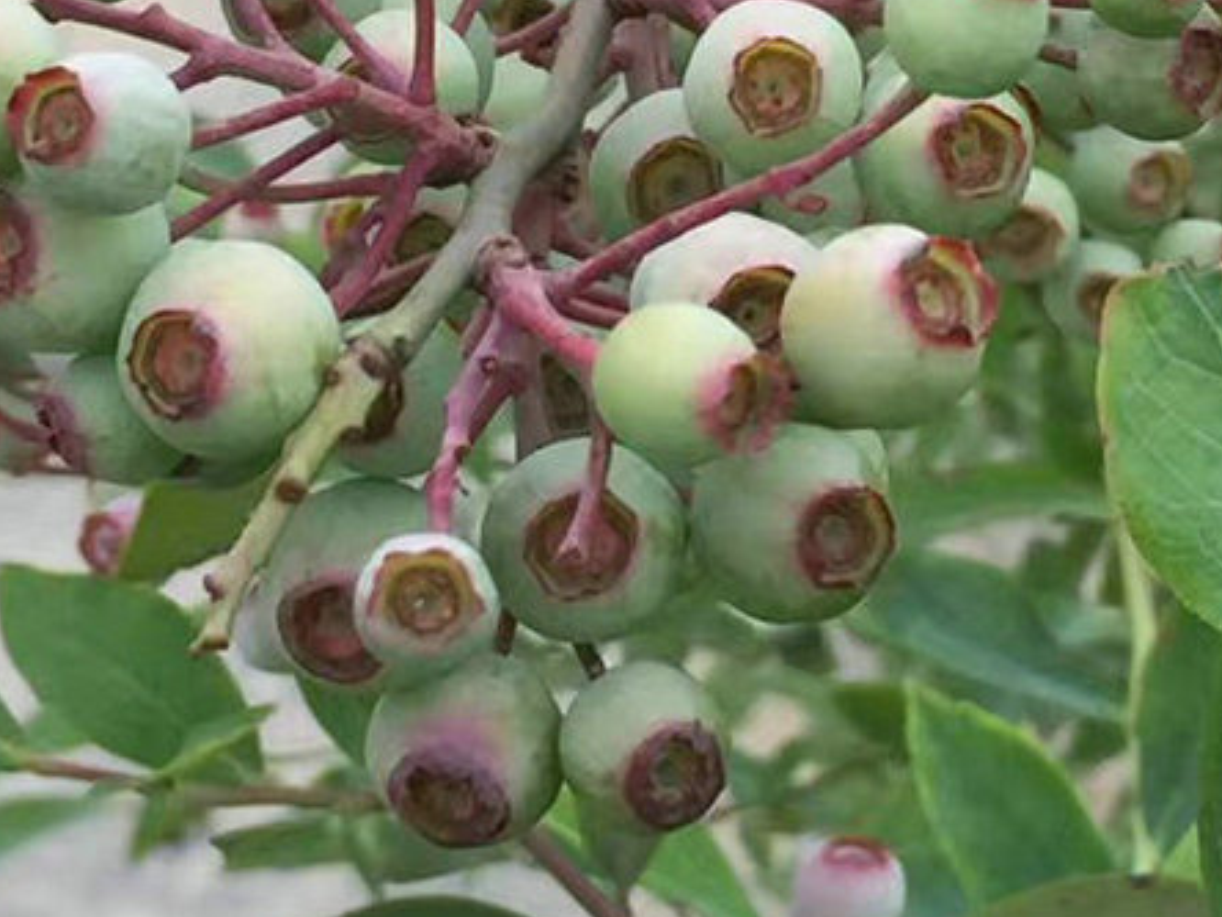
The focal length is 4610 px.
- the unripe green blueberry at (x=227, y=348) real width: 0.012 m
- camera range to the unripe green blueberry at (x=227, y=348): 0.245 m
